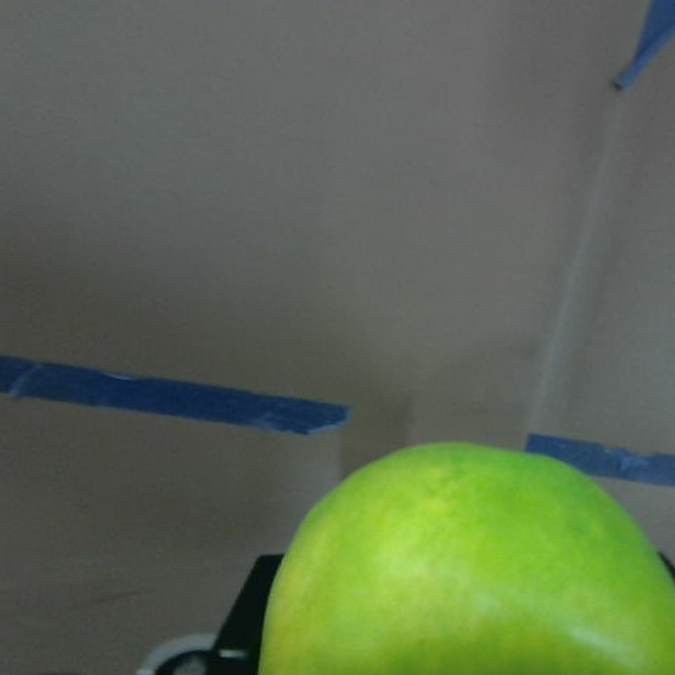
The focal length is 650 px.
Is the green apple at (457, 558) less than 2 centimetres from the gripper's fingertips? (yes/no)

no

